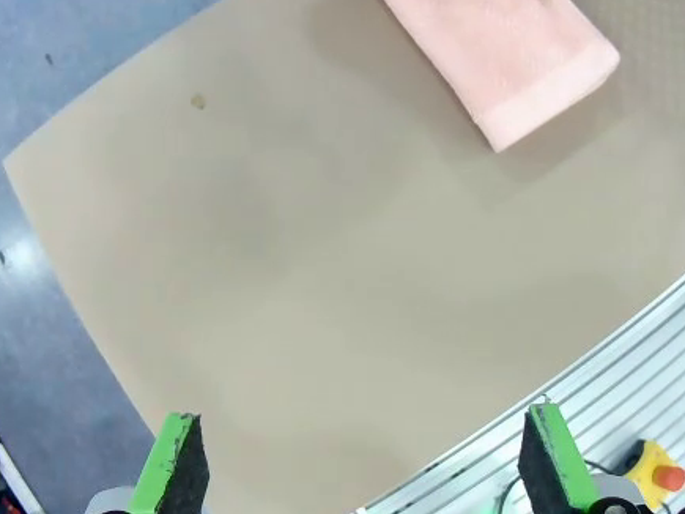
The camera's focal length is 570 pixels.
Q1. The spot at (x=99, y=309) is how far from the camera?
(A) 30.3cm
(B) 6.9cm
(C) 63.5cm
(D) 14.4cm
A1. (C) 63.5cm

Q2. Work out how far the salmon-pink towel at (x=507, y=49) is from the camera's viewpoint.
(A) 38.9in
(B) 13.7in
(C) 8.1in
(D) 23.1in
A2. (D) 23.1in

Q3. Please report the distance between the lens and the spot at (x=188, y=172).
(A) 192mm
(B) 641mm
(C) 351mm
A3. (B) 641mm

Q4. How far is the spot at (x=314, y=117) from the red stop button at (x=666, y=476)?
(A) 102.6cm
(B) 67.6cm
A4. (B) 67.6cm

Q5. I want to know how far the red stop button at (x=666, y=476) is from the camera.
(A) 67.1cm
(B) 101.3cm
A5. (A) 67.1cm

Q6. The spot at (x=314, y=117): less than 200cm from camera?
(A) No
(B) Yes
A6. (B) Yes

